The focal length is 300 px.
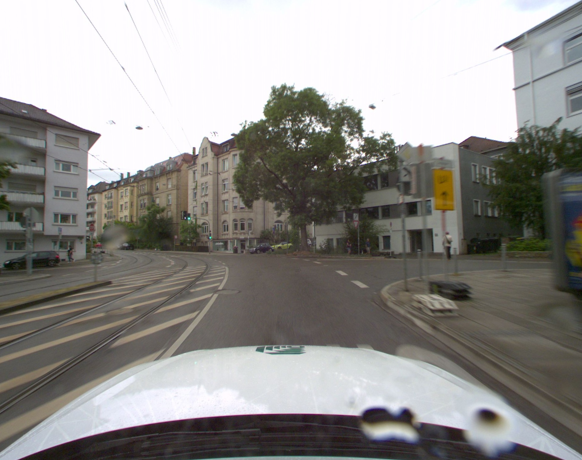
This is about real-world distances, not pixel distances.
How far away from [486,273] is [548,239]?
573 cm

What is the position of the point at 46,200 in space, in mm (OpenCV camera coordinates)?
(-25463, -2969, 29705)

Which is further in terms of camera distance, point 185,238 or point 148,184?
point 148,184

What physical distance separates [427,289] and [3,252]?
37.5 metres

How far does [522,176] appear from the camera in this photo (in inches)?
887

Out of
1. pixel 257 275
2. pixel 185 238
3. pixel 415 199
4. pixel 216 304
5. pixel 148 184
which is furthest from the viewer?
pixel 148 184

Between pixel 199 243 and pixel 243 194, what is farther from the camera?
pixel 199 243

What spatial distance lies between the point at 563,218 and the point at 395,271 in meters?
7.80

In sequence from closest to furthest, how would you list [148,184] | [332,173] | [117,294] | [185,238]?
[117,294]
[332,173]
[185,238]
[148,184]

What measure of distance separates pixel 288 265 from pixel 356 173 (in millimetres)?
20579

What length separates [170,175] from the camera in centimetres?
6570

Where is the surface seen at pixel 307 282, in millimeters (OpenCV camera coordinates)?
(522, 1756, 10083)

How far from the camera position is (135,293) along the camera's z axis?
8.63 meters

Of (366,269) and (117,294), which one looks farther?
(366,269)

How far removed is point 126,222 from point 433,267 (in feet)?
261

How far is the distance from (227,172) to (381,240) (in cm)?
3121

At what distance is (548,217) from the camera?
479 cm

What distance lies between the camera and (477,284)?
26.8 ft

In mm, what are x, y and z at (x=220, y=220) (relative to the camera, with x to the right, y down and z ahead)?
(-12824, -1725, 53320)

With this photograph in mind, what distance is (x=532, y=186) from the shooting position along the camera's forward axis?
22.2 meters

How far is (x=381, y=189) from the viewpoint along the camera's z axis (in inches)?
1256

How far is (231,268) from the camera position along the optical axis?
16.1 m

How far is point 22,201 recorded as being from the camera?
1098 inches
